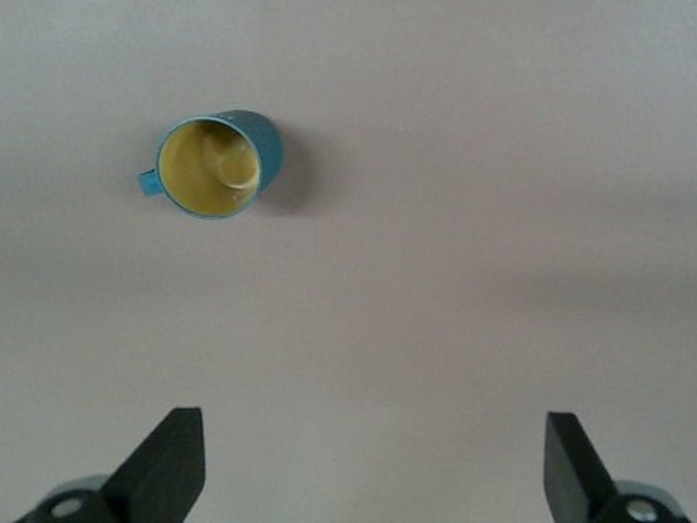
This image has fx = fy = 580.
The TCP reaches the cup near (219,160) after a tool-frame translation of 17.1 cm to the left, 6.3 cm up and 39.1 cm forward.
